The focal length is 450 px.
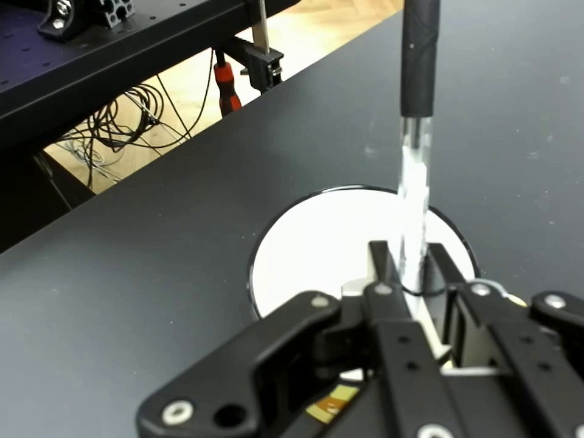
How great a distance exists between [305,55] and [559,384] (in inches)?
71.61

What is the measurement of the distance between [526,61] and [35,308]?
457mm

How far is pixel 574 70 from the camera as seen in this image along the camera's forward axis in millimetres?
408

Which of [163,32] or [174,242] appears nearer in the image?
[174,242]

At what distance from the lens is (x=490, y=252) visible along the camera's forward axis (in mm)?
285

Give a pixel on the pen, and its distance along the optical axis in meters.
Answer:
(417, 140), 0.141 meters

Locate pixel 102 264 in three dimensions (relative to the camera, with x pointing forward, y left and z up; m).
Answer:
(0.300, 0.122, -0.030)

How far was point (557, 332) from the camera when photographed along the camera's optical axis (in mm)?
108

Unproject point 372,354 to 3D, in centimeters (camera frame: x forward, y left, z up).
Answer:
(10.5, -1.9, -3.2)

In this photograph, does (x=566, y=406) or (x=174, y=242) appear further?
(x=174, y=242)

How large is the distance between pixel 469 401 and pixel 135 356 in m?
0.216

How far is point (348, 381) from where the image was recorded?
0.508 feet

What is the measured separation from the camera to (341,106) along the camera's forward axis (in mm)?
392

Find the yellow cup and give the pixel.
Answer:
[333, 403]

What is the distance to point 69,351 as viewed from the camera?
26.3cm

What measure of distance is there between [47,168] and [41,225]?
0.057 meters

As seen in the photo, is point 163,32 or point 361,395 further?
point 163,32

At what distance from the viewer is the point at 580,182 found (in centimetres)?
31.8

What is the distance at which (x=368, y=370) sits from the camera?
0.123m
